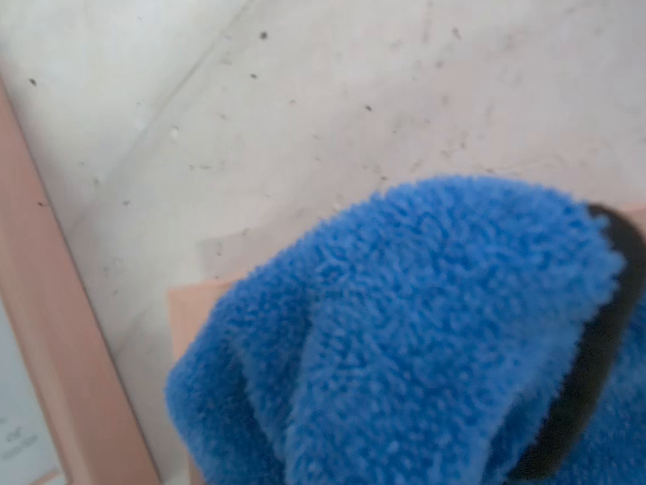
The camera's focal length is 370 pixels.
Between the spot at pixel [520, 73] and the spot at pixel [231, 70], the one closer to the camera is the spot at pixel [520, 73].
